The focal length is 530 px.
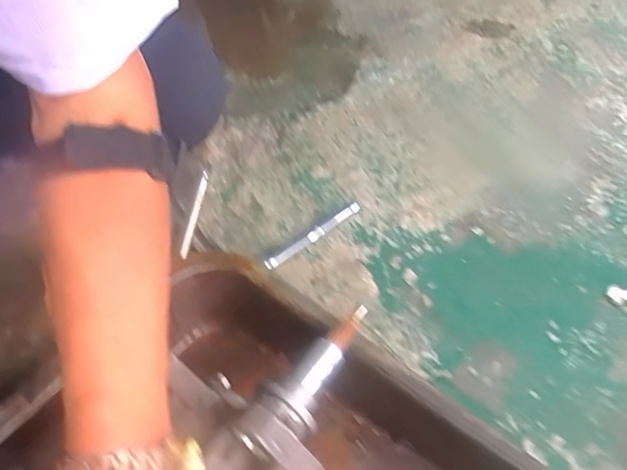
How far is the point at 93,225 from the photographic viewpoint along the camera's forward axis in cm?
27.7

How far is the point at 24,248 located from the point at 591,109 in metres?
0.859

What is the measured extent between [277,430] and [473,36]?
34.48 inches

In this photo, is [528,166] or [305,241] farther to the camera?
[528,166]

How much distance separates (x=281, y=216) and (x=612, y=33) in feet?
2.814

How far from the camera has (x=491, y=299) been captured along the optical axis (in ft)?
2.053

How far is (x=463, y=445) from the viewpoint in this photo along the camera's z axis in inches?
18.86

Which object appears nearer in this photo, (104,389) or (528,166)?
(104,389)

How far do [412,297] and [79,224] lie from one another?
42.7 cm

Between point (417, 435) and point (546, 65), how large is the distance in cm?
73.3

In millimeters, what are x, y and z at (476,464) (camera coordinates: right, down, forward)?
(145, 205, 471)

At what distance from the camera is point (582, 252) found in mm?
681

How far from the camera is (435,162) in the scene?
2.499 feet

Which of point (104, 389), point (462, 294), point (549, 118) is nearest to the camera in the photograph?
point (104, 389)

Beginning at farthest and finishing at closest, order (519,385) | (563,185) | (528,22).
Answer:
(528,22)
(563,185)
(519,385)

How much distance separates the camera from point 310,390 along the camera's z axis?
1.347 feet

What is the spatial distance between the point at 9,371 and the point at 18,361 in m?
0.012

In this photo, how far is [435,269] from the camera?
0.647 metres

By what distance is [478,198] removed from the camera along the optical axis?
72.5 centimetres

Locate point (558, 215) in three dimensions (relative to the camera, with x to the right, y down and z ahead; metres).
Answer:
(0.329, -0.026, 0.709)

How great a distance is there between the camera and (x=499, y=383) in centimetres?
55.9

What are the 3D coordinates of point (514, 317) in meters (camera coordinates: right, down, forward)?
(0.234, 0.096, 0.614)

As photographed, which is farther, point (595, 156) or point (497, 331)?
point (595, 156)
